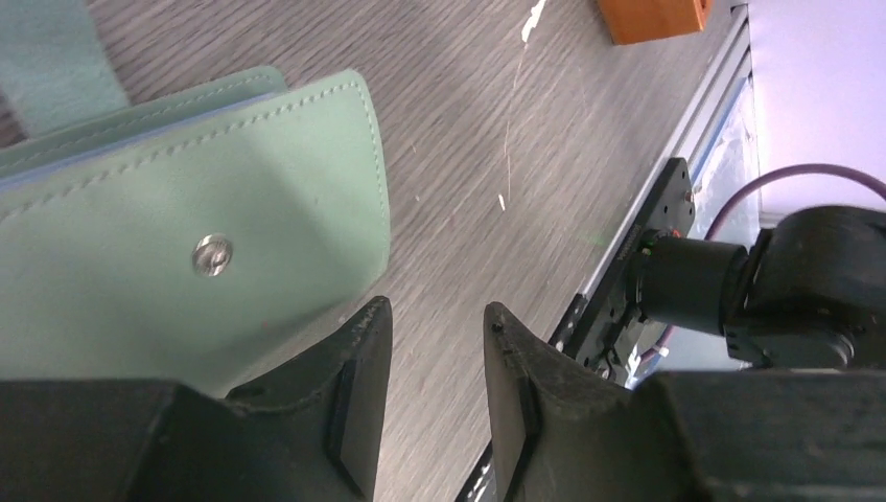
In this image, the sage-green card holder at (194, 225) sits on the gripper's left.
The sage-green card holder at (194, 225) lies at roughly 9.2 centimetres from the camera.
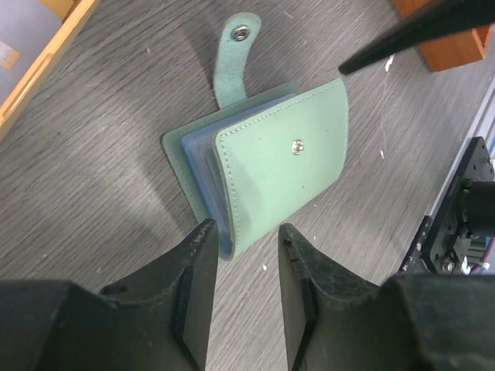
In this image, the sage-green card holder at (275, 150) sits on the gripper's right.
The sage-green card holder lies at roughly 16.9 centimetres from the camera.
